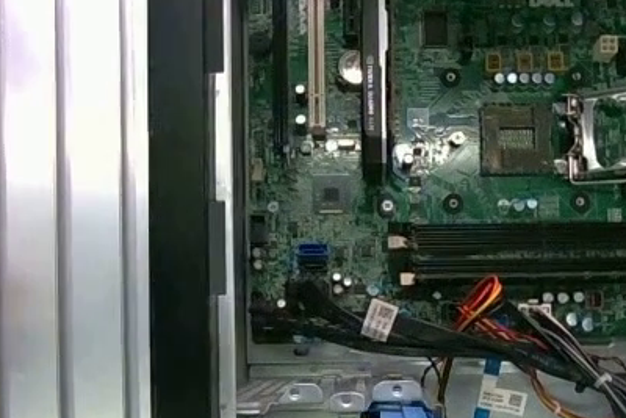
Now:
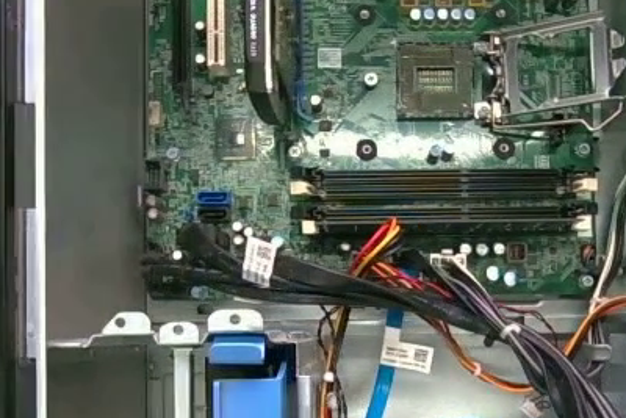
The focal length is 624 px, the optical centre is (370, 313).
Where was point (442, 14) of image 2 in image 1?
[523, 78]
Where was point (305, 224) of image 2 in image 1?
[404, 277]
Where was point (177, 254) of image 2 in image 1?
[281, 303]
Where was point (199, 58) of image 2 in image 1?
[300, 119]
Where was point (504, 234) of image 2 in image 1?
[582, 282]
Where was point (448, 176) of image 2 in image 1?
[530, 229]
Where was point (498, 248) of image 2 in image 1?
[577, 296]
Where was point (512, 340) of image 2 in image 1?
[606, 389]
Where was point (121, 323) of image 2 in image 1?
[294, 393]
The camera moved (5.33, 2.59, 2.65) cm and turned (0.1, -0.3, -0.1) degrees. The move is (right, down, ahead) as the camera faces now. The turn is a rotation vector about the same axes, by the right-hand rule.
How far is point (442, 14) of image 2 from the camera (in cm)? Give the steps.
Match in image 1: (523, 78)
Lens distortion: small
Corrected for the turn = (523, 78) rotated by (-0.1, 0.3, 0.1) degrees = (527, 79)
Shift in x = 527 - 442 = 85 px
Pixels from centre = 527 - 370 = 157 px
Depth = (focal length * move right - pixels from centre * move ahead) / shift = (624 * 5.33 - 157 * 2.65) / 85 = (3325.92 - 416.05) / 85 = 2909.87 / 85 = 34.2 cm
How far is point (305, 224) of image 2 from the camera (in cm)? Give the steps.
Match in image 1: (404, 277)
Lens distortion: small
Corrected for the turn = (404, 277) rotated by (-0.1, 0.3, 0.1) degrees = (407, 278)
Shift in x = 407 - 305 = 102 px
Pixels from centre = 407 - 370 = 37 px
Depth = (focal length * move right - pixels from centre * move ahead) / shift = (624 * 5.33 - 37 * 2.65) / 102 = (3325.92 - 98.05) / 102 = 3227.87 / 102 = 31.6 cm
